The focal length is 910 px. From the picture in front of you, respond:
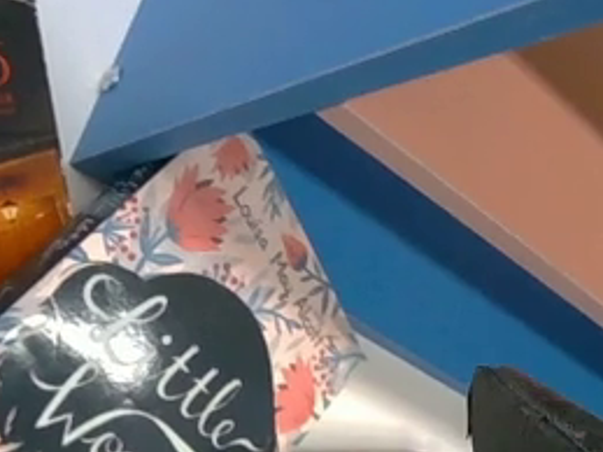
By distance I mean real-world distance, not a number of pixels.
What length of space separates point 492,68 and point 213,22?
0.293 ft

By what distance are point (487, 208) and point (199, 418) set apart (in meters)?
0.13

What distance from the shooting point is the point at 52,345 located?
0.935 feet

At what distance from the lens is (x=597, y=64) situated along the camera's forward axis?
12.07 inches

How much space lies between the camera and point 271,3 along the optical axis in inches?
10.67

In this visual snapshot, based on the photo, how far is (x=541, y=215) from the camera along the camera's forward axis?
285 millimetres

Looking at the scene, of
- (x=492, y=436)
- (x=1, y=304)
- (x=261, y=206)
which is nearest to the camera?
(x=492, y=436)

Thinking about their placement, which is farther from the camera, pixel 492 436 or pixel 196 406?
pixel 196 406

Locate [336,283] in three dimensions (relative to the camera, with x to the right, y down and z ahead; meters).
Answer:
(0.015, 0.025, 0.400)

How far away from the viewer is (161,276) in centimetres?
31.7

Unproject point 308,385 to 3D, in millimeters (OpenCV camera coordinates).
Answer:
(2, 64, 363)

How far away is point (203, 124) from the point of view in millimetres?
275

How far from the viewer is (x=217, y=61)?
281 mm

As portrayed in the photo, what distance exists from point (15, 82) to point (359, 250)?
170 mm

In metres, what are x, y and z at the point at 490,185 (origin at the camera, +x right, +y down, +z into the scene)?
(0.055, -0.012, 0.272)

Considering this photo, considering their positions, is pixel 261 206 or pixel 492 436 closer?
pixel 492 436

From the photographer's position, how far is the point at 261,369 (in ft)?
1.13

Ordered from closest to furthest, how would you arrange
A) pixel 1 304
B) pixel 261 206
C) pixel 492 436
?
pixel 492 436 → pixel 1 304 → pixel 261 206

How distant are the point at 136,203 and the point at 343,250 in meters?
0.12

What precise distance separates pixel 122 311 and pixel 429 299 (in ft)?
0.59

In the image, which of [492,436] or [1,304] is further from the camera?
[1,304]

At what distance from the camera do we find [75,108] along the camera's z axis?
33.8cm

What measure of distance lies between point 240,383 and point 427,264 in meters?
0.14
